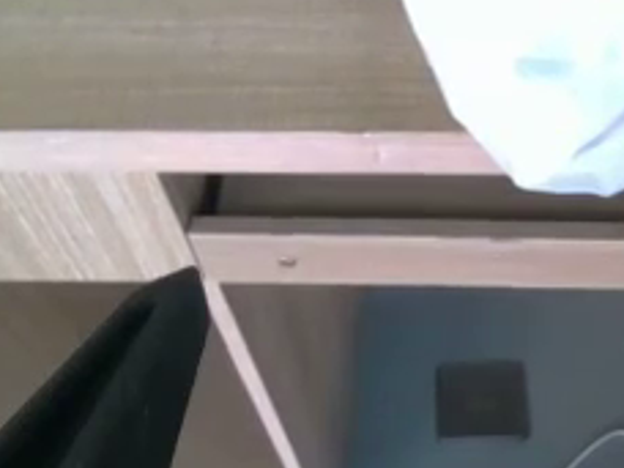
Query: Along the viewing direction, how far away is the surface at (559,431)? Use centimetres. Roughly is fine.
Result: 107 cm or so.
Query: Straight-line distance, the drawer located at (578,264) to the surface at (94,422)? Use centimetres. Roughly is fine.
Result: Roughly 46 cm.
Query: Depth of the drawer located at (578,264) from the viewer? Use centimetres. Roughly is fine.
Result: 53 cm or so.
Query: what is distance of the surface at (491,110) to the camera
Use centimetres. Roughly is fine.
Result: It's about 37 cm away.
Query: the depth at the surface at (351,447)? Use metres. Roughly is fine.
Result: About 1.10 m from the camera.
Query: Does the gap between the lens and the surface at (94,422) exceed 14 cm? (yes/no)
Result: No
